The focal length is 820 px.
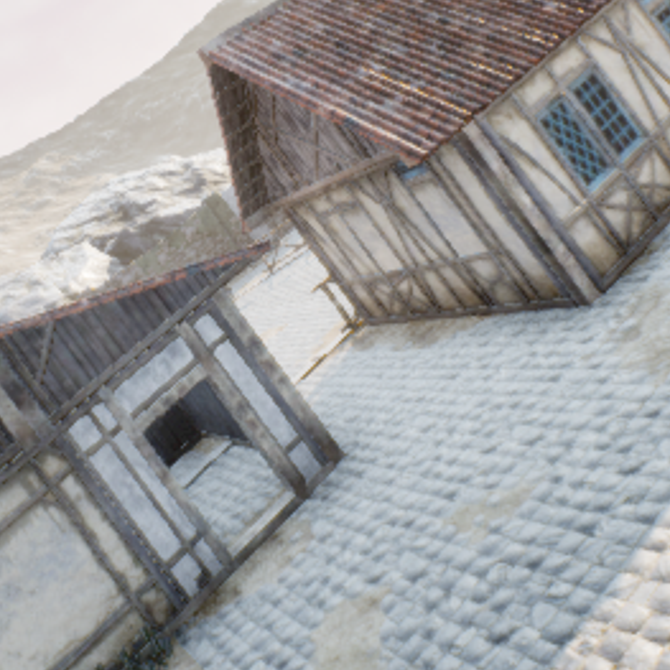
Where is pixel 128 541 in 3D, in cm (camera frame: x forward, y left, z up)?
(1086, 271, -255)

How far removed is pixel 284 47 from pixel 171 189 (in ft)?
95.4

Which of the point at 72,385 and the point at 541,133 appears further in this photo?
the point at 541,133

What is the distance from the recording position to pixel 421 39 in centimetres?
1196

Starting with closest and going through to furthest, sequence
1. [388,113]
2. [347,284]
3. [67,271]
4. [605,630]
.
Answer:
[605,630]
[388,113]
[347,284]
[67,271]

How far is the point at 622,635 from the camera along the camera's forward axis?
7.02 metres

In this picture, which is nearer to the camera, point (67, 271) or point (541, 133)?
point (541, 133)

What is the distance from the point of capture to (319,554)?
10590 mm

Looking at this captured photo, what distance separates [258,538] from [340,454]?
5.42 feet

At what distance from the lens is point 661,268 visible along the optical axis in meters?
11.4

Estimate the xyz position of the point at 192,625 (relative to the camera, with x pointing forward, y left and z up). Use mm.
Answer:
(11003, 1897, -3514)

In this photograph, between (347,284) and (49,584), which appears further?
(347,284)

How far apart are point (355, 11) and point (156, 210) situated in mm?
27000

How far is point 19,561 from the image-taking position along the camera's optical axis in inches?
403

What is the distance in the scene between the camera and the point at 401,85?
37.2 ft

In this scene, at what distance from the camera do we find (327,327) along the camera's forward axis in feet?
60.8

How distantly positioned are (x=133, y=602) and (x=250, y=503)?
2650 millimetres

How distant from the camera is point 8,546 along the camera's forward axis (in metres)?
10.2

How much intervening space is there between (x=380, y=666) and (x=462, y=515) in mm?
1859

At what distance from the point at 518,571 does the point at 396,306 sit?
25.5ft

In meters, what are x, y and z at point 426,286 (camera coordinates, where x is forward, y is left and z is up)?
(14.29, -1.43, 0.92)

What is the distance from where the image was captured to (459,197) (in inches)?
474

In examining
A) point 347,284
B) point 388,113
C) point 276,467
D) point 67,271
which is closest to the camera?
point 388,113
